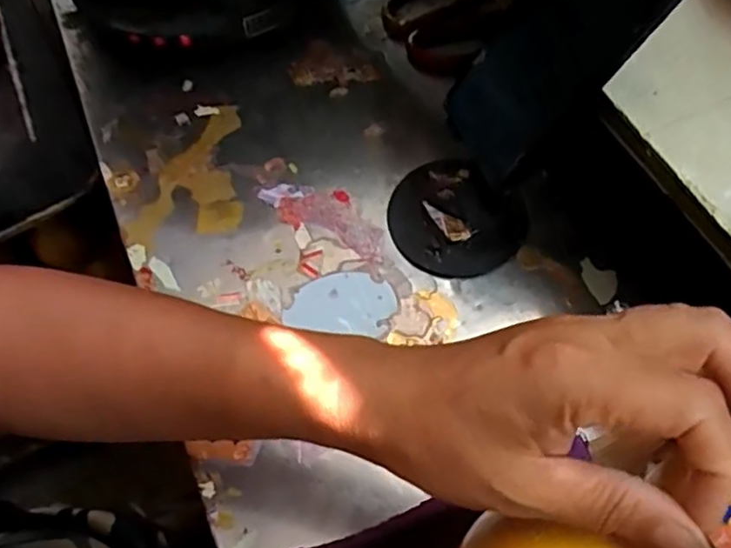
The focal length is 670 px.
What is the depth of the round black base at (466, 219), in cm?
44.7
